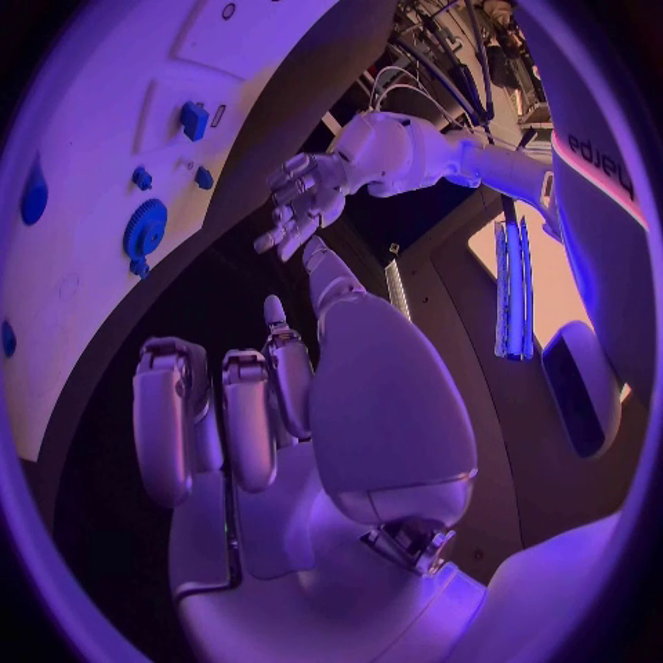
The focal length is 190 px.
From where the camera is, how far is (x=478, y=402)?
3.600 feet

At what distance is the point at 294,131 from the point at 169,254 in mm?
369

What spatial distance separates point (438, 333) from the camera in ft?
5.659

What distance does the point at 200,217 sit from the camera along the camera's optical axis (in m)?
0.262

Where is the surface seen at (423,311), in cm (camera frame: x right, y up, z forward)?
(115.3, 18.8, 204.5)

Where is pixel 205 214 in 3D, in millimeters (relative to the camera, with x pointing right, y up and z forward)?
(-223, 172, 277)

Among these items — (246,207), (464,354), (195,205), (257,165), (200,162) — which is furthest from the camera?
(464,354)

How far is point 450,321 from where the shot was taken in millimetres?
1666

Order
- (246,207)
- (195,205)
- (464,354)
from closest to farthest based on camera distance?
(195,205) → (246,207) → (464,354)

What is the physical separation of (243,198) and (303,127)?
22.0 centimetres

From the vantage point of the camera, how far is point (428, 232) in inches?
106.56

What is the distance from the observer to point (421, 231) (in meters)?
2.778

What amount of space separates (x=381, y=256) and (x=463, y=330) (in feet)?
6.929

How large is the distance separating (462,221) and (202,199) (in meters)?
3.096

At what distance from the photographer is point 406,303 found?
7.756ft

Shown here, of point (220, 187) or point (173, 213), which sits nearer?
point (173, 213)

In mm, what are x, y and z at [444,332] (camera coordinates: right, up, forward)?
(1189, -8, 1673)

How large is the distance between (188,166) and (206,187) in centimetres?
5.0

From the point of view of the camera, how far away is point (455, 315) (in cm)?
165.4

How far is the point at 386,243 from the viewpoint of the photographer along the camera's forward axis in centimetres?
312.1

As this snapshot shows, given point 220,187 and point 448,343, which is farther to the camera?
point 448,343

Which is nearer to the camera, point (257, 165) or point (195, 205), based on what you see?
point (195, 205)

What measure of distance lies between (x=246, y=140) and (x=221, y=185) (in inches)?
3.19
